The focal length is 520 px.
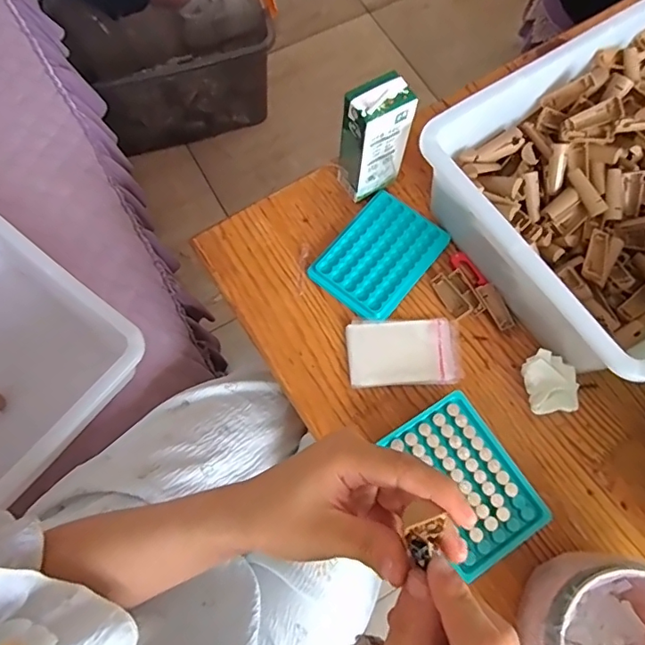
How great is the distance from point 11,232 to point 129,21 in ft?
2.94

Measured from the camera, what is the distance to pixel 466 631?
0.19 m

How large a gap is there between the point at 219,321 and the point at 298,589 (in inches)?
27.16

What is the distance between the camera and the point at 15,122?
69.4 centimetres

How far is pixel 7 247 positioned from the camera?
1.812ft

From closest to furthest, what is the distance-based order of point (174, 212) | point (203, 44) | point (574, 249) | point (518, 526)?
point (518, 526)
point (574, 249)
point (174, 212)
point (203, 44)

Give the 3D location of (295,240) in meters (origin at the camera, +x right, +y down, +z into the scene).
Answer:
(-0.029, -0.089, 0.554)

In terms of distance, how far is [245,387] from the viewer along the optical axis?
0.58 metres

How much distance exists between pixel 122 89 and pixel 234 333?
570mm

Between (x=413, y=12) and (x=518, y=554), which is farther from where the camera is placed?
(x=413, y=12)

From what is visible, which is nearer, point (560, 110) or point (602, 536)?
point (602, 536)

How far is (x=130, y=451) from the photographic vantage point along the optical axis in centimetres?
53.4

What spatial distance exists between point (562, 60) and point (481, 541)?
0.46 metres

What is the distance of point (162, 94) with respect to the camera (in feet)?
3.74

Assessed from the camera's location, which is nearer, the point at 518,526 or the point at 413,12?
the point at 518,526

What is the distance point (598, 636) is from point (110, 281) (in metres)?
0.62

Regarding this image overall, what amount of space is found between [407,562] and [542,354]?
0.32 meters

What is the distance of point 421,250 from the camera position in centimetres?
53.9

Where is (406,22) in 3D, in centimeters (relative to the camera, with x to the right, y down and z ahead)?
(23.1, -82.2, 141.3)

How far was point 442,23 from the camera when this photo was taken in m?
1.40

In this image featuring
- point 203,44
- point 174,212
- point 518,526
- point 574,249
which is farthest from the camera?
point 203,44

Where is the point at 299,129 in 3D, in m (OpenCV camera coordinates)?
(-0.054, -0.462, 1.235)

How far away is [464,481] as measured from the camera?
440mm
